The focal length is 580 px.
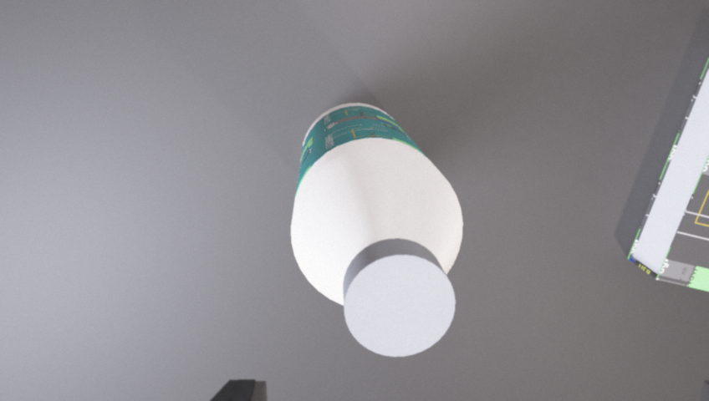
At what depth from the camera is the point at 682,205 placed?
340 mm

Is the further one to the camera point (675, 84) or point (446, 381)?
point (446, 381)

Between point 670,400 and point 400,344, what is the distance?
345 millimetres

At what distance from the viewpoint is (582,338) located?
0.392 metres

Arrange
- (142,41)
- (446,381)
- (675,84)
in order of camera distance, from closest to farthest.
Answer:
(142,41)
(675,84)
(446,381)

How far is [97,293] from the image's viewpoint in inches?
14.27

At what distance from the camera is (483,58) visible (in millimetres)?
337

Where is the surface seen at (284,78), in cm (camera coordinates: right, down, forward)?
(-4.0, -7.1, 33.3)

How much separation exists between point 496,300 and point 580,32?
17.4cm

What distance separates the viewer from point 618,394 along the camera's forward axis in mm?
407

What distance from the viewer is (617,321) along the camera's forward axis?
390mm

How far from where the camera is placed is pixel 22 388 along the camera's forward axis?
1.239ft

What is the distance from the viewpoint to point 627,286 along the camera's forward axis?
0.384 metres

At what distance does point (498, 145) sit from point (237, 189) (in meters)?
0.161

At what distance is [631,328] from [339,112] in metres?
0.252

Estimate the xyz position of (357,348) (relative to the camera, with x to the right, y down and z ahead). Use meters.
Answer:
(0.002, 0.099, 0.384)
